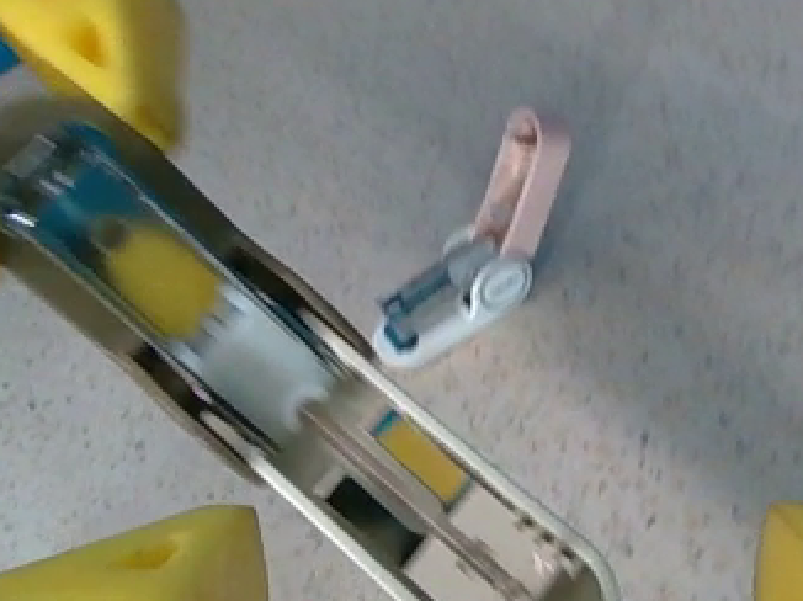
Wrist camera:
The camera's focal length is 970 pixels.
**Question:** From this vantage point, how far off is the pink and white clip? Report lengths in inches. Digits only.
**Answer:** 14.3

